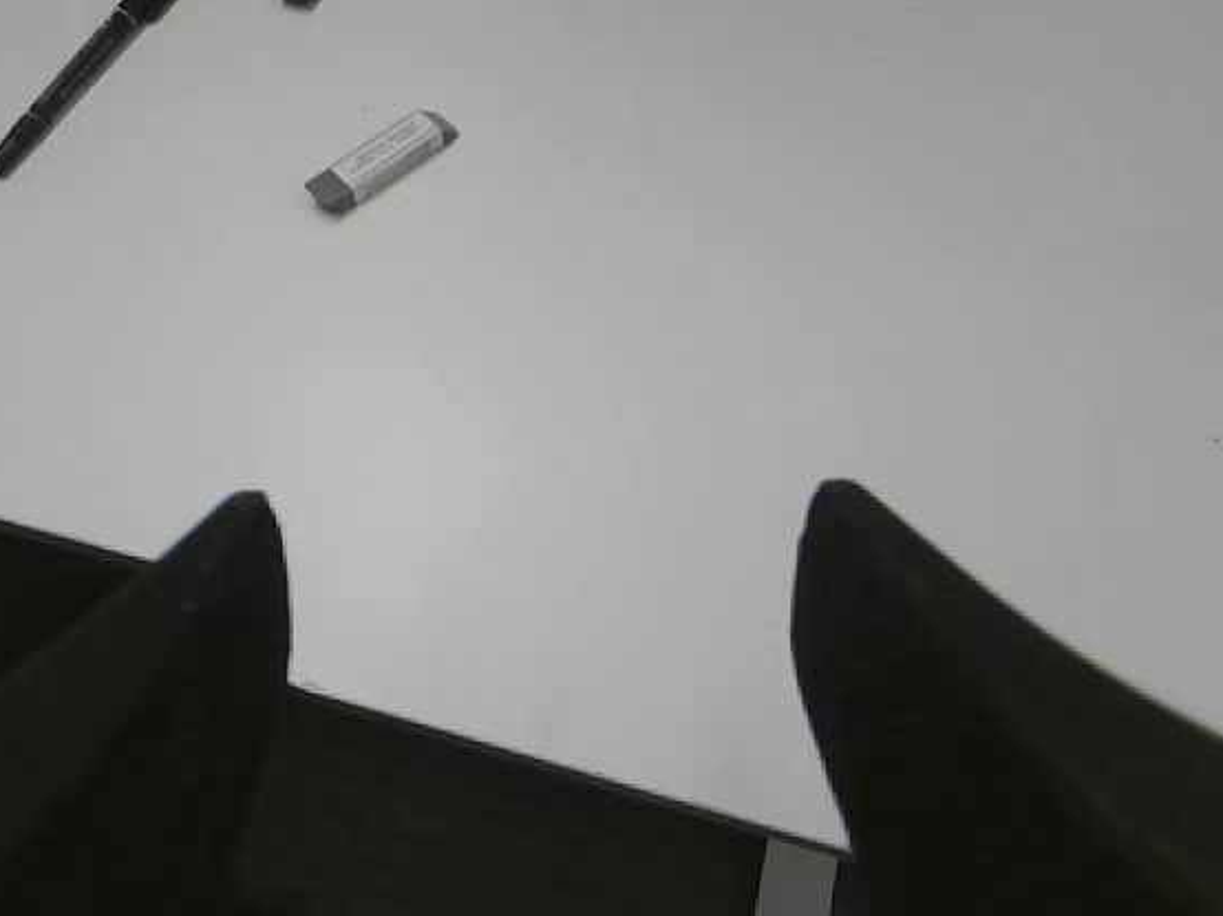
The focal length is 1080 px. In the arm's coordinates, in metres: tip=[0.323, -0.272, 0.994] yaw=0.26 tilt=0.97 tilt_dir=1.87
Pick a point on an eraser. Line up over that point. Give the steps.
Eraser: at (378, 157)
Spot straight below the gripper: (576, 831)
Error right in the picture ≈ -0.069 m
Error up in the picture ≈ 0.238 m
Picture right, in the arm's axes = (cos(yaw), sin(yaw)) = (cos(0.26), sin(0.26)) = (0.966, 0.257)
Picture up, in the arm's axes = (-sin(yaw), cos(yaw)) = (-0.257, 0.966)
Move = error right × picture right + error up × picture up = -0.069 × (0.966, 0.257) + 0.238 × (-0.257, 0.966) = (-0.128, 0.212) m
New position = tip + move = (0.323, -0.272) + (-0.128, 0.212) = (0.195, -0.060) m
Length of the move = √((-0.128)² + 0.212²) = 0.248 m
Lined up before the move (within 0.02 m)? 0.248 ≥ 0.02, so no
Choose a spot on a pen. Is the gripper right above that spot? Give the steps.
Pen: at (89, 56)
Spot straight below the gripper: (576, 831)
Error right in the picture ≈ -0.191 m
Error up in the picture ≈ 0.296 m
Picture right, in the arm's axes = (cos(yaw), sin(yaw)) = (cos(0.26), sin(0.26)) = (0.966, 0.257)
Picture up, in the arm's axes = (-sin(yaw), cos(yaw)) = (-0.257, 0.966)
Move = error right × picture right + error up × picture up = -0.191 × (0.966, 0.257) + 0.296 × (-0.257, 0.966) = (-0.261, 0.237) m
New position = tip + move = (0.323, -0.272) + (-0.261, 0.237) = (0.062, -0.035) m
Length of the move = √((-0.261)² + 0.237²) = 0.353 m
Lined up (within 0.02 m)? 0.353 ≥ 0.02, so no
